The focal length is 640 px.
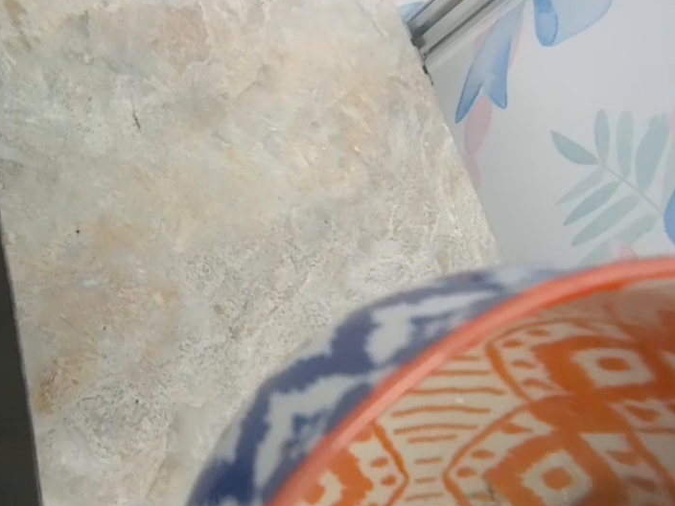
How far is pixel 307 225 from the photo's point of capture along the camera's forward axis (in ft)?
1.273

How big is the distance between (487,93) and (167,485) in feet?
1.592

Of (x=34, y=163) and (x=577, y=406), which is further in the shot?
(x=34, y=163)

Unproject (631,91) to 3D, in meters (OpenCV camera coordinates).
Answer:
(0.212, -0.117, 0.567)

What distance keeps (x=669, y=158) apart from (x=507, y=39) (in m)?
0.163

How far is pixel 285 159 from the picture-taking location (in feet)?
1.310

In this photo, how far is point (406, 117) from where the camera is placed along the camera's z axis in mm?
525

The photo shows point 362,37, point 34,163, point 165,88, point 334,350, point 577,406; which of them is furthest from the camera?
point 362,37

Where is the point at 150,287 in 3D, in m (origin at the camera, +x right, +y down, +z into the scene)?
(-0.088, 0.015, 0.288)

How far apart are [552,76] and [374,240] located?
265mm

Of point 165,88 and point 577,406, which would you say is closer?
point 577,406

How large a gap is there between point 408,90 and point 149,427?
368 mm

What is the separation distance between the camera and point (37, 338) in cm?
23.8

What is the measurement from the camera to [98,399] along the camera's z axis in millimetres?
248

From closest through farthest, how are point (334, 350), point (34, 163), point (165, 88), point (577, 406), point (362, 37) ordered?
point (334, 350) → point (577, 406) → point (34, 163) → point (165, 88) → point (362, 37)

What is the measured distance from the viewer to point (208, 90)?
373 mm

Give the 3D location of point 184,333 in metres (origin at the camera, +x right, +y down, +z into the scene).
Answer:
(-0.072, 0.035, 0.292)

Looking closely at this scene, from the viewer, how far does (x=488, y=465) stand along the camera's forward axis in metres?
0.138

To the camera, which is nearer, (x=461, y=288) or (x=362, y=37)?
(x=461, y=288)

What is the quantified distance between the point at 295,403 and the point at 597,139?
0.554m

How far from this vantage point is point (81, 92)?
0.302 metres

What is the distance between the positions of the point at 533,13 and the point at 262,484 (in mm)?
609

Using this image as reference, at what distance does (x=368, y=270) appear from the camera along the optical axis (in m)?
0.412
